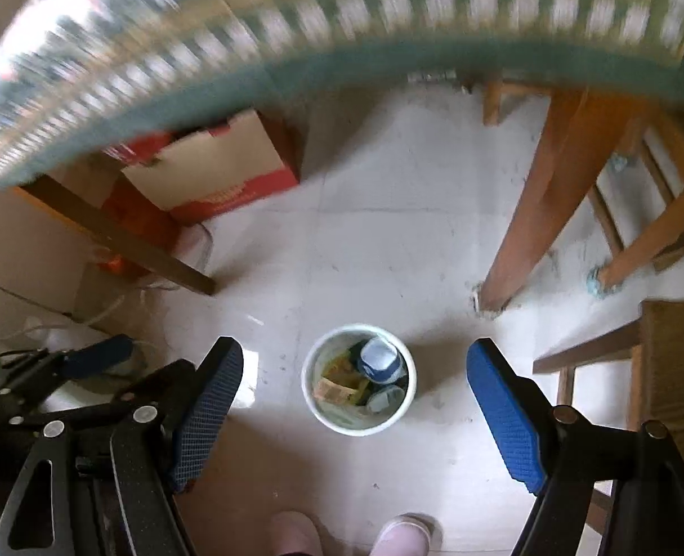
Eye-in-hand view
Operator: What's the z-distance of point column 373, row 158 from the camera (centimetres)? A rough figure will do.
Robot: 87 centimetres
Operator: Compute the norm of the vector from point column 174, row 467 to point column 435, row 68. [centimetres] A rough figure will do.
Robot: 17 centimetres
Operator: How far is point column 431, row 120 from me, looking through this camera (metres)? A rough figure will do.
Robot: 0.87 metres
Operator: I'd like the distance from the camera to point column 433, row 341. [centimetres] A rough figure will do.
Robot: 70 centimetres
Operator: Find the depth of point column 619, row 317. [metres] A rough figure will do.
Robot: 0.60 metres
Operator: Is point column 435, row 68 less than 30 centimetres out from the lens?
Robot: Yes
